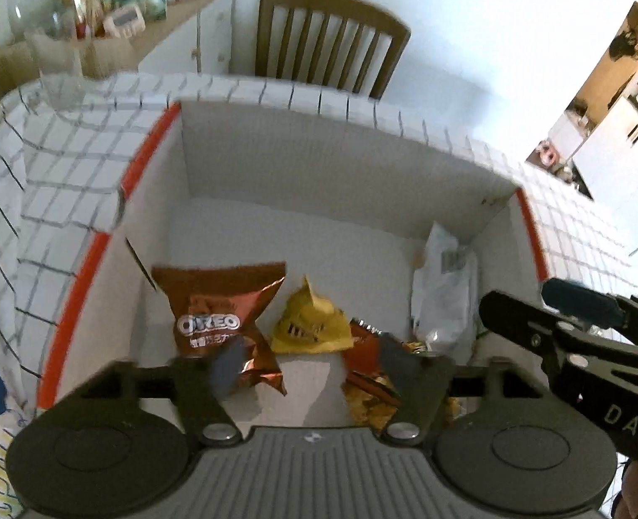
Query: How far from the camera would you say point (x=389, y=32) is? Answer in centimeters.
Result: 67.7 centimeters from the camera.
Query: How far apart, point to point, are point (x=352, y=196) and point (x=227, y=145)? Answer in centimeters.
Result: They're about 10.7 centimeters apart.
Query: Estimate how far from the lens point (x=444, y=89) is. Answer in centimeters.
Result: 92.7 centimeters or so.
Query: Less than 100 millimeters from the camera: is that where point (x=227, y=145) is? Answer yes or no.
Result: no
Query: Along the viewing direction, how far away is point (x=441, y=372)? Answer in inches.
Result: It's 3.2 inches away.
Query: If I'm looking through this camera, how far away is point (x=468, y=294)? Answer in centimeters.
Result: About 23.4 centimeters.
